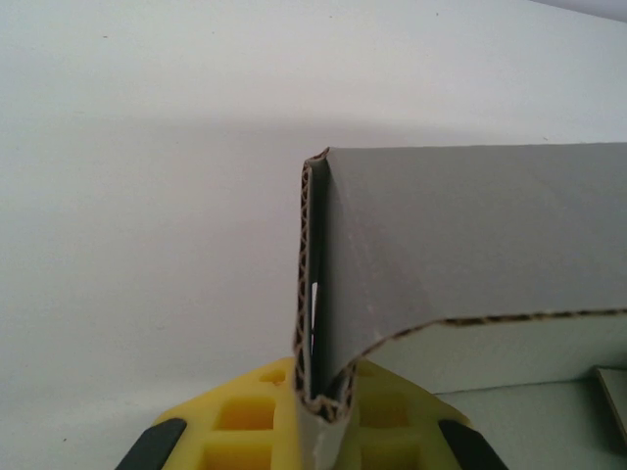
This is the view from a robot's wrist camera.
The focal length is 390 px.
Where along the depth axis is the surface at [476, 34], counting from the camera? (Unit: inches) Digits only. 17.1
Given the surface at [260, 261] and the surface at [372, 87], return the one farther from the camera. surface at [372, 87]
Farther one, the surface at [277, 388] or the surface at [464, 95]? surface at [464, 95]
The surface at [592, 79] and the surface at [189, 280]: which one is nearer to the camera? surface at [189, 280]
